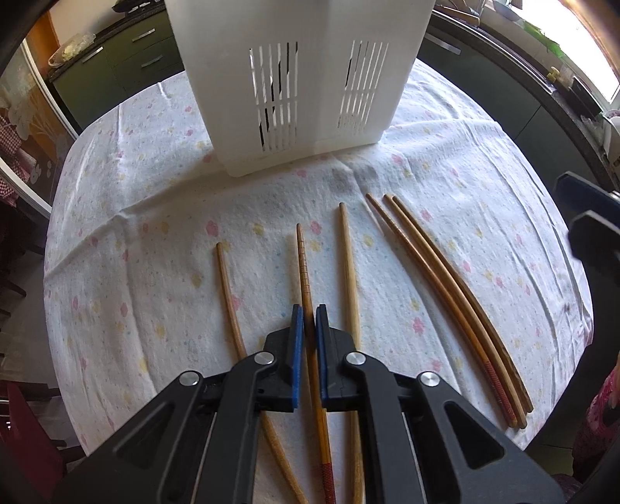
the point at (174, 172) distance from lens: 17 cm
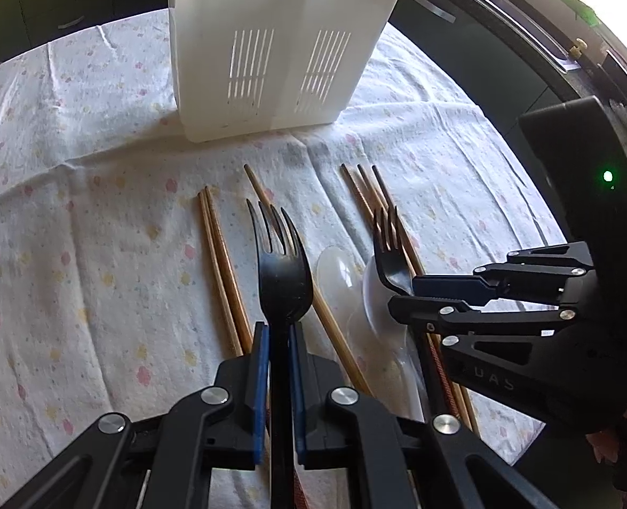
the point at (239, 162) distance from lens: 23 cm
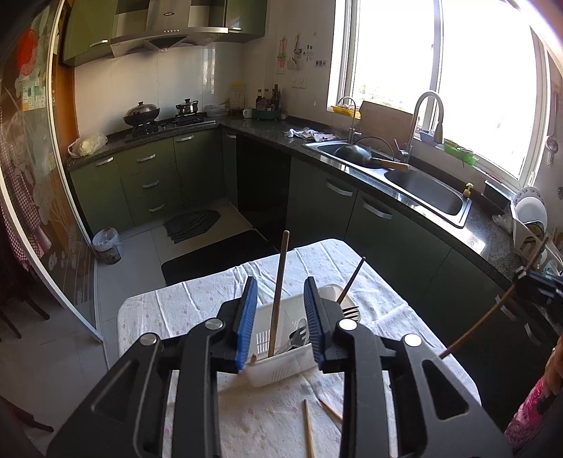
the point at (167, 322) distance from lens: 35 cm
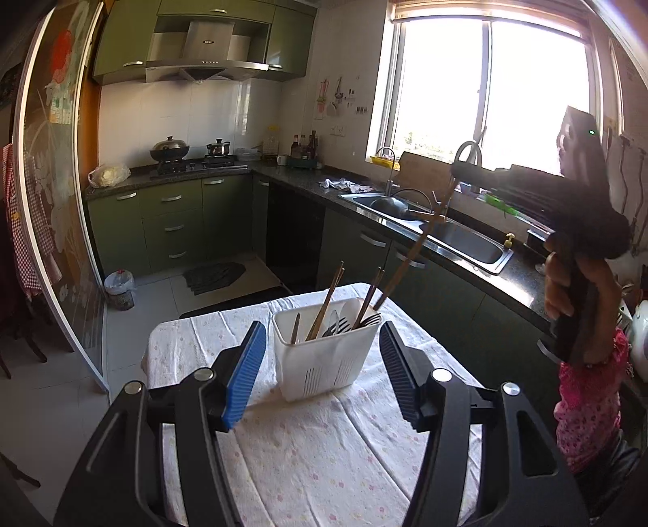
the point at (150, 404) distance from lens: 6 cm
